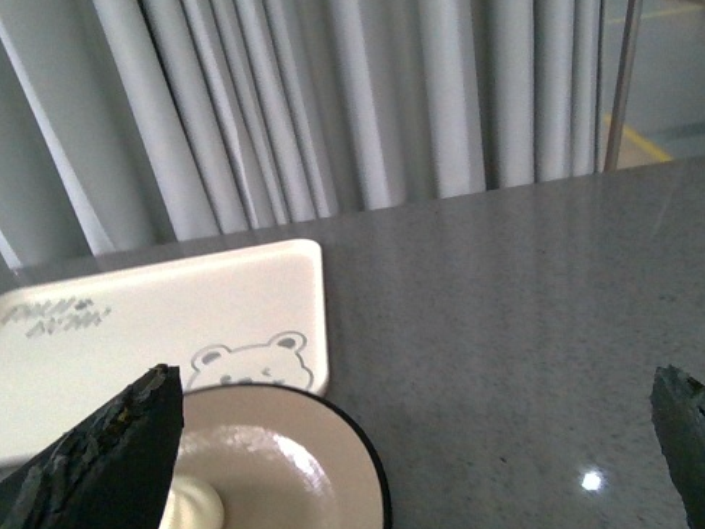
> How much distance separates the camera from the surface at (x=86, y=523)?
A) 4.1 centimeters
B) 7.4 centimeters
B) 7.4 centimeters
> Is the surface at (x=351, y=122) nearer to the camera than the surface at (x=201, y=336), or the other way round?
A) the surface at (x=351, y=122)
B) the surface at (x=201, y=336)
B) the surface at (x=201, y=336)
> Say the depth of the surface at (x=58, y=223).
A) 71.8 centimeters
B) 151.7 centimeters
A) 71.8 centimeters
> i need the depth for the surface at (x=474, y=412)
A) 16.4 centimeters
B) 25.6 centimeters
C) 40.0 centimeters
C) 40.0 centimeters
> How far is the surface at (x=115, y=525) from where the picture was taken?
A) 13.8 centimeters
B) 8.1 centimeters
B) 8.1 centimeters
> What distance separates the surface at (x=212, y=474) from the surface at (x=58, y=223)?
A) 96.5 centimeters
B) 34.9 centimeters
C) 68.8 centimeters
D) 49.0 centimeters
D) 49.0 centimeters
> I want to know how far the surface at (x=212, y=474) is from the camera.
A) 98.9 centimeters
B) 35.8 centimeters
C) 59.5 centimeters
B) 35.8 centimeters
